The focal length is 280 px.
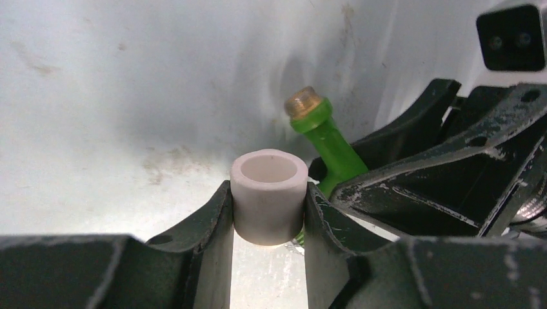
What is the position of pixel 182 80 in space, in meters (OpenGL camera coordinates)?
(-0.046, 0.037, -0.136)

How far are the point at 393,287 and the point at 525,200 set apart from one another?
0.16 metres

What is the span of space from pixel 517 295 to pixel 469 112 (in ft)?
0.61

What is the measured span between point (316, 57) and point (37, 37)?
139mm

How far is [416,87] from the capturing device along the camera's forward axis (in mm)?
249

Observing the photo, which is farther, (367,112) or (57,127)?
(367,112)

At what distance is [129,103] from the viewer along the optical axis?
12.6 centimetres

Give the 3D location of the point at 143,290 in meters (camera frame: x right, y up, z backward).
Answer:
(-0.021, -0.022, -0.045)

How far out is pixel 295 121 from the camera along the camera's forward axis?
0.16m

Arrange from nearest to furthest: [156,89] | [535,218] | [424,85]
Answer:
[156,89], [535,218], [424,85]

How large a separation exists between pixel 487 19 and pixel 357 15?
9.0cm

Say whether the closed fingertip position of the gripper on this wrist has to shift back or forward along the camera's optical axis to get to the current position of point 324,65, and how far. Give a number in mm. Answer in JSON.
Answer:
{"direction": "forward", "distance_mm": 33}

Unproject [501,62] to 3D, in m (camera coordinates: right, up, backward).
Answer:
(0.160, 0.066, -0.194)

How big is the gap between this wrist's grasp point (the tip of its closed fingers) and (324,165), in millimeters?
53

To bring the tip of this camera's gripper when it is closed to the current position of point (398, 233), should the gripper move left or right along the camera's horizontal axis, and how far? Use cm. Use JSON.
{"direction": "right", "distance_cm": 7.3}

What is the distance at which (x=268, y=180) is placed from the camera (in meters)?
0.13

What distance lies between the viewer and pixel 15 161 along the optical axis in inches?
4.30

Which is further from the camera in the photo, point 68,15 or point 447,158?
point 447,158

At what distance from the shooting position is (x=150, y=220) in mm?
147

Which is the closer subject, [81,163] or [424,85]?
[81,163]

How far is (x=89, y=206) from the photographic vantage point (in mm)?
129

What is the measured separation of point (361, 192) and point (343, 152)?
2.9 centimetres

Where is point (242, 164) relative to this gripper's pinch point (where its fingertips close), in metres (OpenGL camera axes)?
(-0.012, 0.014, 0.027)

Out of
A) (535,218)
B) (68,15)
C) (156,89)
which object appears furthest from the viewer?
(535,218)

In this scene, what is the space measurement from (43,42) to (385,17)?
20.4 centimetres

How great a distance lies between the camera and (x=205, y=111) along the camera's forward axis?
14.7cm

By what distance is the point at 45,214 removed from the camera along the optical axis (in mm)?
120
